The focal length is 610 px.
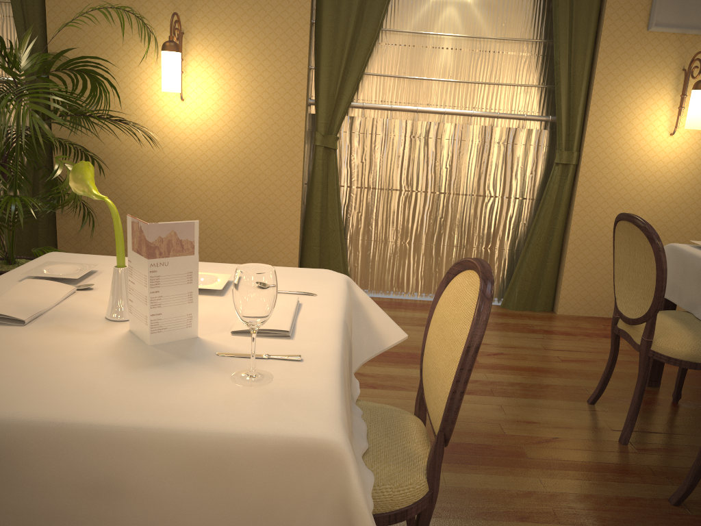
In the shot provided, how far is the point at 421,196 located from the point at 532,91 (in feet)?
3.37

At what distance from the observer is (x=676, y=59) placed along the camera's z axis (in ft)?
12.7

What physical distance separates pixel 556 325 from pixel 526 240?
0.62 metres

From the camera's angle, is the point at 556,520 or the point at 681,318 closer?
the point at 556,520

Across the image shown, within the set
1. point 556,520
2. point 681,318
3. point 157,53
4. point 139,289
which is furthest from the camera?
point 157,53

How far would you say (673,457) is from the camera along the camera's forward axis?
8.18 ft

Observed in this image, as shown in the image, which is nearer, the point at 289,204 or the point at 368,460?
the point at 368,460

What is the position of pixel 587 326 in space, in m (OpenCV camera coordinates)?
(1.59, 0.42, 4.07)

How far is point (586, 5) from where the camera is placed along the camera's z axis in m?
3.81

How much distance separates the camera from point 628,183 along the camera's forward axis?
4064 mm

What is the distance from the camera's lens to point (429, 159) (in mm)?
4210

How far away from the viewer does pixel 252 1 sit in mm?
3784

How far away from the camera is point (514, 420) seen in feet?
8.91

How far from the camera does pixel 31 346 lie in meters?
1.29

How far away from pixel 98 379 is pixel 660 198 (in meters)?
3.95

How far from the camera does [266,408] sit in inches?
43.3

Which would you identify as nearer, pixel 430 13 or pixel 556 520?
pixel 556 520

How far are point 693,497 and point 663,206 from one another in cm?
240

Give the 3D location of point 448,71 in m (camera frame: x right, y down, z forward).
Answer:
(0.66, -1.30, 4.11)

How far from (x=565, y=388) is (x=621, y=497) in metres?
0.91

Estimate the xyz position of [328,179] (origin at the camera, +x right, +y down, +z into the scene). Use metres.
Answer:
(-0.15, -0.56, 4.08)

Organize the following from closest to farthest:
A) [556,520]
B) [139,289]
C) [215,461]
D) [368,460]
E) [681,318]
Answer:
[215,461], [139,289], [368,460], [556,520], [681,318]

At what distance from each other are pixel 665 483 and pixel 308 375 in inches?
69.7
